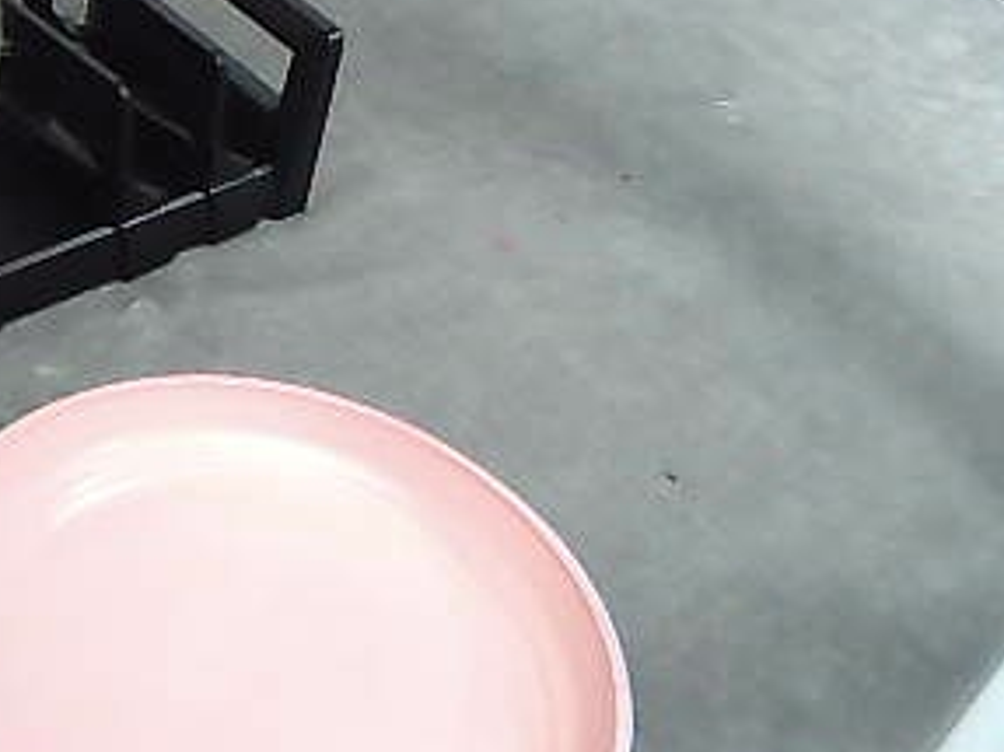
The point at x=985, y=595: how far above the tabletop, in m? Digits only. 0.000
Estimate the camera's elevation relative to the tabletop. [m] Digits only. 0.377
